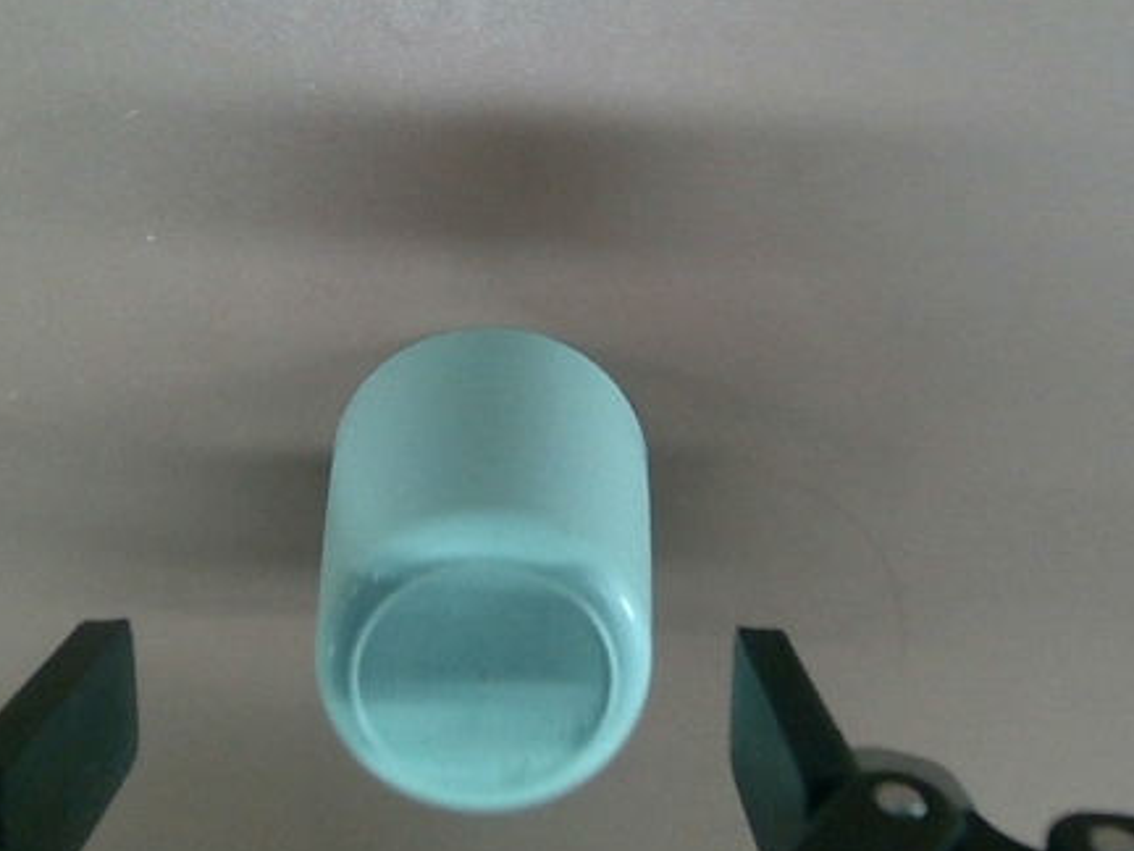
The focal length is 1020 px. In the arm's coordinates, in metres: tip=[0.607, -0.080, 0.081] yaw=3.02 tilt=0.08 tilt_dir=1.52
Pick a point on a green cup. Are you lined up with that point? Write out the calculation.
Green cup: at (489, 566)
Spot straight below the gripper: (444, 643)
Gap right in the image ≈ 0.007 m
Gap up in the image ≈ 0.014 m
Image right, in the arm's axes = (cos(yaw), sin(yaw)) = (cos(3.02), sin(3.02)) = (-0.993, 0.121)
Image up, in the arm's axes = (-sin(yaw), cos(yaw)) = (-0.121, -0.993)
Move = gap right * image right + gap up * image up = 0.007 * (-0.993, 0.121) + 0.014 * (-0.121, -0.993) = (-0.009, -0.013) m
Target = tip + move = (0.607, -0.080) + (-0.009, -0.013) = (0.598, -0.093) m
Length of the move = sqrt((-0.009)^2 + (-0.013)^2) = 0.016 m
Lined up (within 0.02 m)? 0.016 < 0.02, so yes
